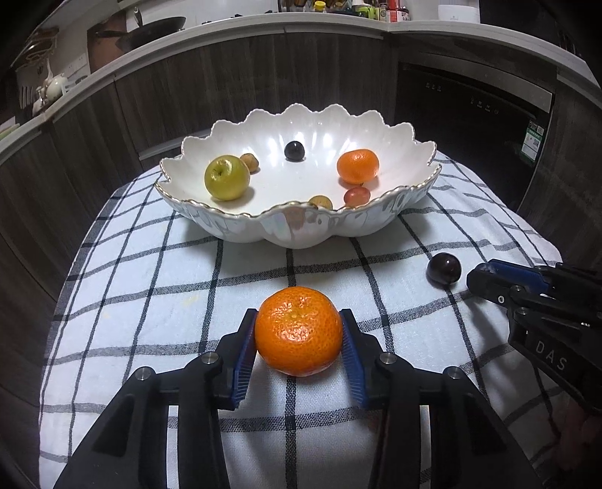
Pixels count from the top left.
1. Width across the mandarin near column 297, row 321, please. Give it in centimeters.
4.0 centimeters
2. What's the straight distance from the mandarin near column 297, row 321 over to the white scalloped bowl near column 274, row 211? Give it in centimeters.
5.7 centimeters
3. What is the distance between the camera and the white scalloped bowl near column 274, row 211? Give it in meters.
0.118 meters
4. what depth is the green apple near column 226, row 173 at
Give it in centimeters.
20.9 centimeters
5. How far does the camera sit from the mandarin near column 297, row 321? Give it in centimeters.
9.8 centimeters
